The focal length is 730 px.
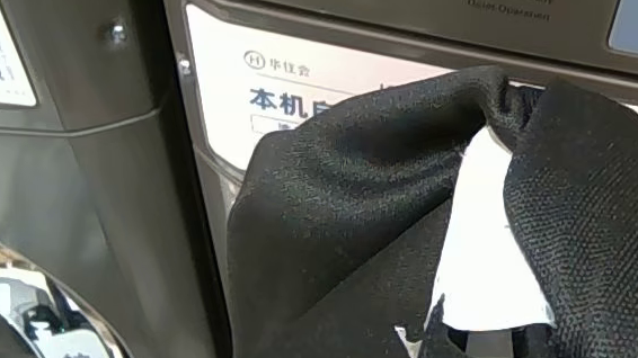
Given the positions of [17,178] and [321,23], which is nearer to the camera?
[321,23]

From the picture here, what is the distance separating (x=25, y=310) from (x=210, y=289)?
14.0 cm

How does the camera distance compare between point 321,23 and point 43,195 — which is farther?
point 43,195

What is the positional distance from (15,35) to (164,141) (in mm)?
116

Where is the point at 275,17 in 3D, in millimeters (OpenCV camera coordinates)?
(-19, -76, 357)

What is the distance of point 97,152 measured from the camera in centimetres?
50.8

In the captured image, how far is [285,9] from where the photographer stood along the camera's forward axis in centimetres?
35.2

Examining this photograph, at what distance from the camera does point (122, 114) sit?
49.1 centimetres

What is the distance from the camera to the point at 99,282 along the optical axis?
0.61 metres

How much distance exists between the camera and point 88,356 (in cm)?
69.1

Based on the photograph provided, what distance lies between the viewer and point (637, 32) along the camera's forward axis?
0.29 meters

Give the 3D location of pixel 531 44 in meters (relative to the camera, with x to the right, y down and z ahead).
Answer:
(0.095, -0.061, 0.317)

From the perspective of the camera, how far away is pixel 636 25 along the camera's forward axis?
0.29 metres

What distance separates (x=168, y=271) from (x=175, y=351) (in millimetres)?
113

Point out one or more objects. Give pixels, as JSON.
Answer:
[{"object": "black cloth", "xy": [614, 202]}]

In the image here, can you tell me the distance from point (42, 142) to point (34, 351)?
26.3cm

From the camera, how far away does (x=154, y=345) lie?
0.68 metres
